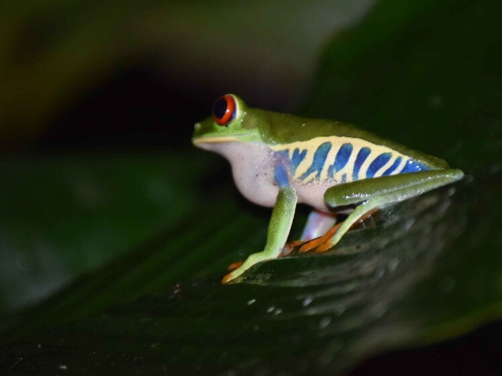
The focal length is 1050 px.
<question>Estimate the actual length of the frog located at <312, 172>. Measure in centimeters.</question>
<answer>5 centimeters</answer>
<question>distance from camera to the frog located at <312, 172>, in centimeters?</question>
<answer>21 centimeters</answer>
